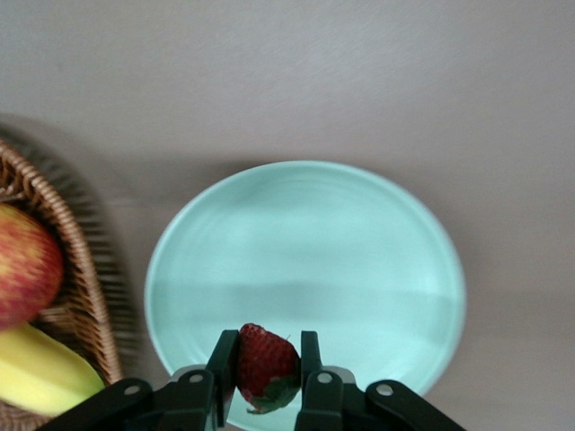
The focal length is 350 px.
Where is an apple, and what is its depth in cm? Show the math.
Location: (30, 253)
Edges: (31, 216), (31, 319)
Span in pixels = 319 - 216 = 103 px
Real span ~ 5.9 cm
Depth = focal length * real span / span in pixels = 350 * 5.9 / 103 = 20.0 cm
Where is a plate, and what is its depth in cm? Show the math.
Location: (290, 247)
Edges: (151, 258), (463, 286)
Span in pixels = sqrt((463 - 151)**2 + (286 - 258)**2) = 313 px
Real span ~ 19.2 cm
Depth = focal length * real span / span in pixels = 350 * 19.2 / 313 = 21.5 cm
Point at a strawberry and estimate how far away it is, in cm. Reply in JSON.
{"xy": [268, 361], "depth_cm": 14.3}
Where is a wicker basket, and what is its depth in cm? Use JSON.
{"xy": [76, 319], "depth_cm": 24.0}
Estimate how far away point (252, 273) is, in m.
0.23
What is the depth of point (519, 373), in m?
0.26
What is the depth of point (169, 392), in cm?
11.3
